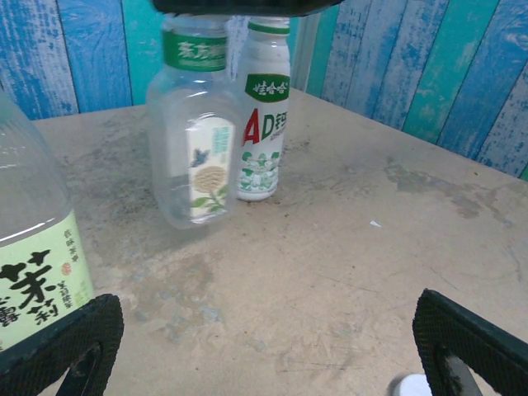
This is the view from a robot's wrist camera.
> How far is the tiny bottle near (191,101) from the end effector fingertips?
about 14.7 cm
> Report the horizontal and vertical correction that brings the gripper in line with the white cap near (413,381).
right: 10.4 cm; down: 14.5 cm
> Are my fingertips within 12 cm of the white bottle near (262,80)?
no
> Determine the axial distance between the fingertips and the white cap near (413,381).
about 7.2 cm
